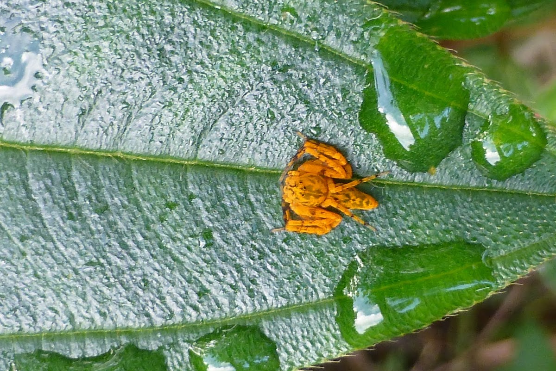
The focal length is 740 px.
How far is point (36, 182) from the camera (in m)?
0.055
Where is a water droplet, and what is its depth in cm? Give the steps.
Position in the image: (408, 288)
Opposite edges: (337, 312), (484, 263)
Span in pixels = sqrt((484 - 337)^2 + (312 - 263)^2) = 155 px
Real span ≈ 1.2 cm
Distance = focal length * real span / span in pixels = 740 * 1.2 / 155 = 5.7 cm
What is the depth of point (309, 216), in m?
0.058
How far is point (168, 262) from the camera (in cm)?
5.7
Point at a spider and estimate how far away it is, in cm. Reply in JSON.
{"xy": [321, 190], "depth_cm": 6.0}
